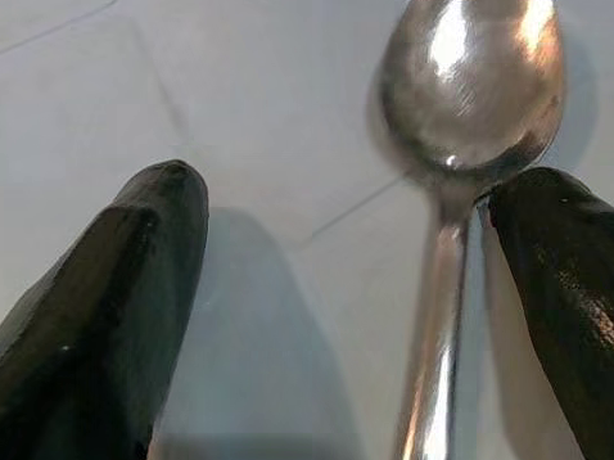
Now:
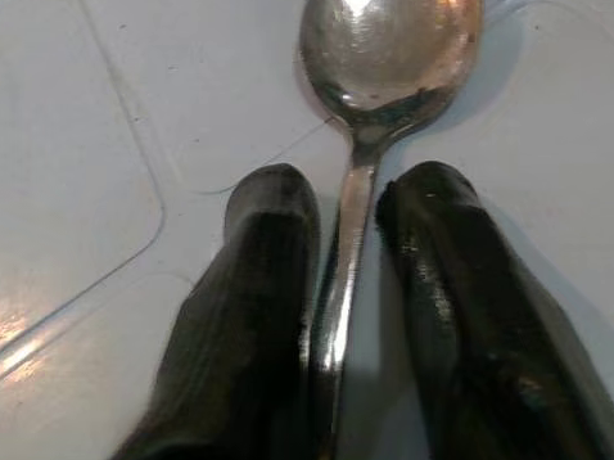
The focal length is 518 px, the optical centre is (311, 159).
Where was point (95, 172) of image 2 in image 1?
hidden
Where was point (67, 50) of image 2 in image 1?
[123, 85]
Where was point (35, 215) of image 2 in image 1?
hidden
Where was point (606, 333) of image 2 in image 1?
out of view
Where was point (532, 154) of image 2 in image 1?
out of view
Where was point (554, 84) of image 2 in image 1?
out of view
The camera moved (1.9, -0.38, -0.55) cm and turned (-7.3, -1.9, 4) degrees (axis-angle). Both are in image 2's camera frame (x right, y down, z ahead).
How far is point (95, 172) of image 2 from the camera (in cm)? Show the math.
Same point in image 1: hidden, so can't triangulate
Depth by eye ≈ 11.5 cm
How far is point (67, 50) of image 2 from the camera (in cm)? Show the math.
Same point in image 1: (123, 85)
Lens distortion: small
Without the rotation = (123, 85) rotated by (7.3, 1.9, -4) degrees = (131, 30)
Shift in x = 131 - 67 = 64 px
Pixels from centre = 131 - 311 = -180 px
Depth = (focal length * move right - pixels from centre * move ahead) / shift = (518 * 1.9 - (-180) * (-0.55)) / 64 = (984.2 - 99) / 64 = 885.2 / 64 = 13.8 cm
